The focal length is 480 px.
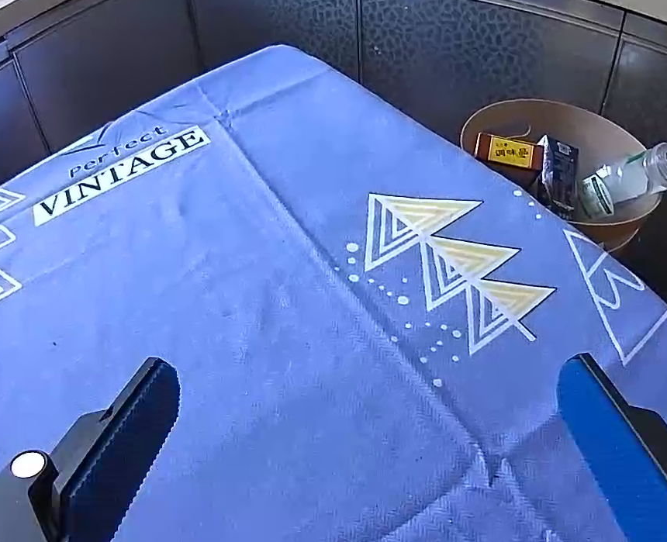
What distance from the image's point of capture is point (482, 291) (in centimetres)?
28.5

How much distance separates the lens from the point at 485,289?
11.22 inches

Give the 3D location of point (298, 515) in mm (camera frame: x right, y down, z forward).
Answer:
(-18, 120, 213)

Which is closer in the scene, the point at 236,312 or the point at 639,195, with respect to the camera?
the point at 236,312

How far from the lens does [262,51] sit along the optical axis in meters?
0.487

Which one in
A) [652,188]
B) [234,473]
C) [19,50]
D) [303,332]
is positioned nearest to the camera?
[234,473]

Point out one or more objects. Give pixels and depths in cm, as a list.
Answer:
- tabletop (240,346): 27.2 cm
- bottle (635,180): 37.7 cm
- bin (580,129): 48.7 cm

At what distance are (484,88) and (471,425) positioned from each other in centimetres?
53.6

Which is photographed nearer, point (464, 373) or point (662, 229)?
point (464, 373)

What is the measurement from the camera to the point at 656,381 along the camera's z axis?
0.233 m

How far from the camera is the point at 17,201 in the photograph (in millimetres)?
378

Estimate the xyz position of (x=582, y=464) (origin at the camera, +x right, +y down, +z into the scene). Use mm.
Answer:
(129, 105, 214)

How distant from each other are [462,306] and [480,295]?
1.4 centimetres

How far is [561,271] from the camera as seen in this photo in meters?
0.284

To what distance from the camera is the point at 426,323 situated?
27.4 cm

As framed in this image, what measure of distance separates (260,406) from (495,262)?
0.559 ft

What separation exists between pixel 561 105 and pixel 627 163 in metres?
0.140

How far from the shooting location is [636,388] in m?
0.233
